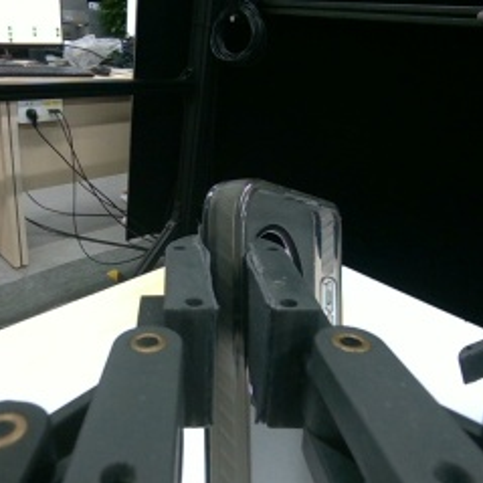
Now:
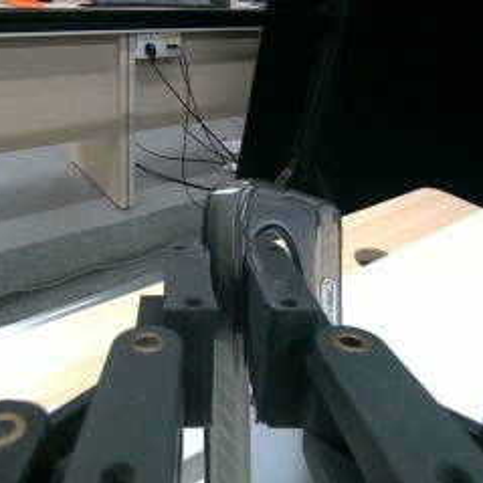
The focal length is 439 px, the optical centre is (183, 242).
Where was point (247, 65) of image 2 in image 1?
[126, 127]
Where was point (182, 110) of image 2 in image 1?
[68, 169]
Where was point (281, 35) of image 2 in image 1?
[150, 101]
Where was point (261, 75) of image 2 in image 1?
[136, 137]
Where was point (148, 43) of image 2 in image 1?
[29, 109]
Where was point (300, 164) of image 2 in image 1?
[181, 215]
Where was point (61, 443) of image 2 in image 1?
on the gripper
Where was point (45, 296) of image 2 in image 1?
out of view
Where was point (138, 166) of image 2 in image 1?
[34, 224]
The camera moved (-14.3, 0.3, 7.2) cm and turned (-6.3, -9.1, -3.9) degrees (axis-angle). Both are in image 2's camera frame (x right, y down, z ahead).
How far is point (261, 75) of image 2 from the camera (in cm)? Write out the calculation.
In image 1: (136, 137)
Lens distortion: small
Corrected for the turn = (136, 137) rotated by (6.3, 9.1, 3.9) degrees = (215, 84)
Disparity in x = 215 - 261 = -46 px
Pixels from centre = 215 - 183 = 32 px
Depth = (focal length * move right - pixels from centre * move ahead) / disparity = (439 * (-14.3) - 32 * 7.2) / (-46) = (-6277.7 - 230.4) / (-46) = -6508.1 / (-46) = 141.5 cm
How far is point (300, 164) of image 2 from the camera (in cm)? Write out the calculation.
In image 1: (181, 215)
Lens distortion: small
Corrected for the turn = (181, 215) rotated by (6.3, 9.1, 3.9) degrees = (255, 168)
Disparity in x = 255 - 300 = -45 px
Pixels from centre = 255 - 183 = 72 px
Depth = (focal length * move right - pixels from centre * move ahead) / disparity = (439 * (-14.3) - 72 * 7.2) / (-45) = (-6277.7 - 518.4) / (-45) = -6796.1 / (-45) = 151.0 cm
